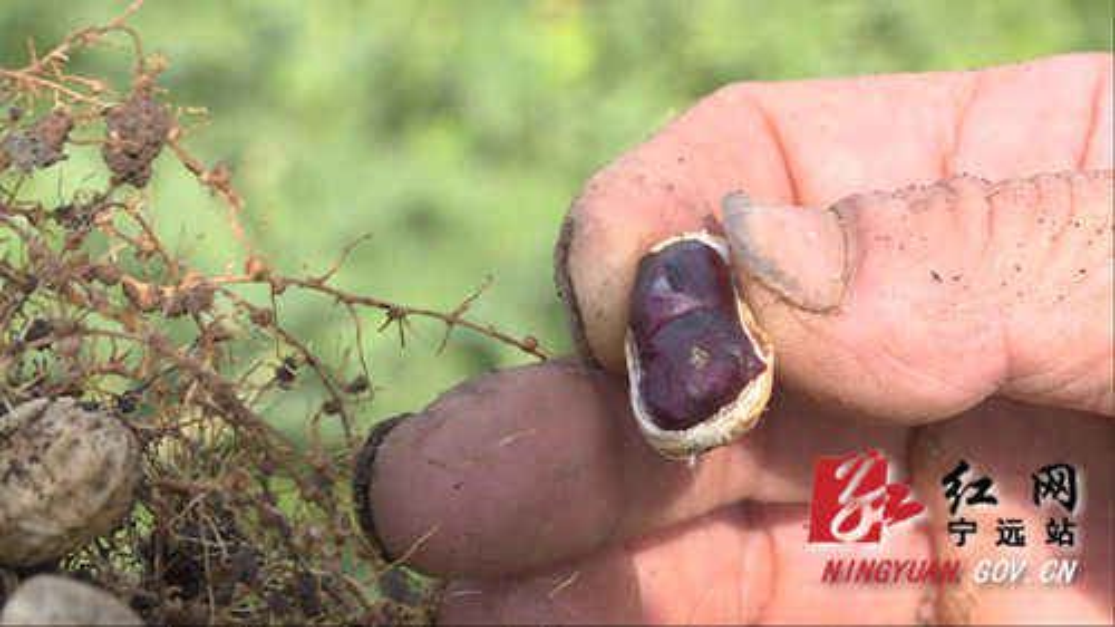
the dark purple peanut kernel seen at x=694, y=369 span across - 0.9 cm
the dirt clod seen at x=137, y=137 distance from viewpoint - 20.0 cm
